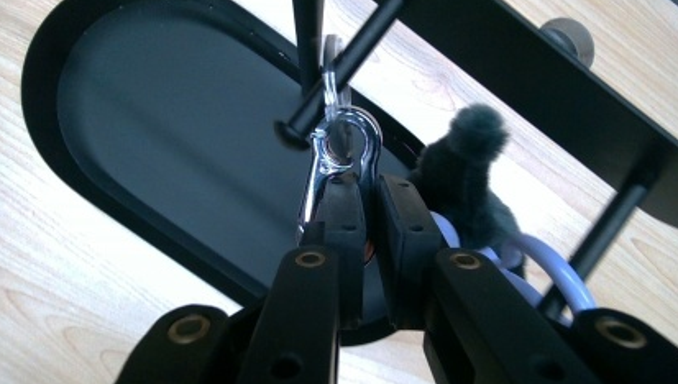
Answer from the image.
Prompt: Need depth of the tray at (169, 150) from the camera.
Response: The tray at (169, 150) sits about 0.248 meters away.

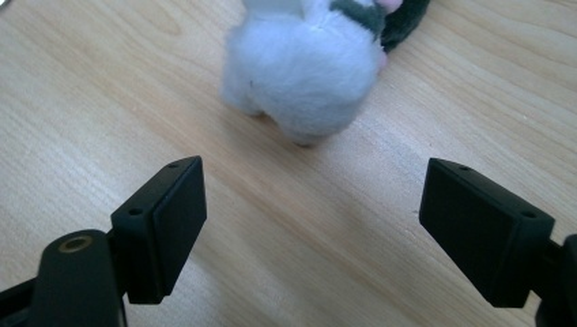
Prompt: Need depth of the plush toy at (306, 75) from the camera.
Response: The plush toy at (306, 75) sits about 0.086 meters away.

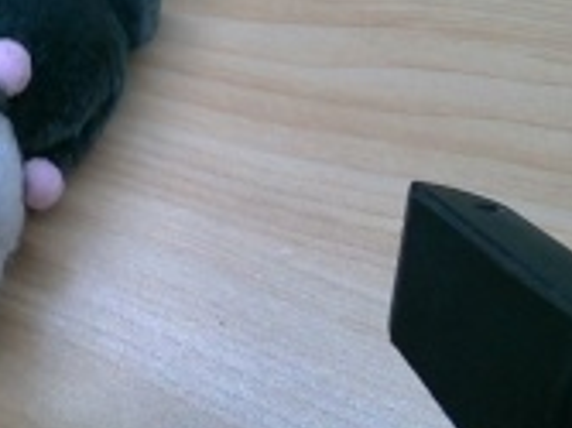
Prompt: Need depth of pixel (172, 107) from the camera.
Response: Pixel (172, 107) sits about 0.187 meters away.

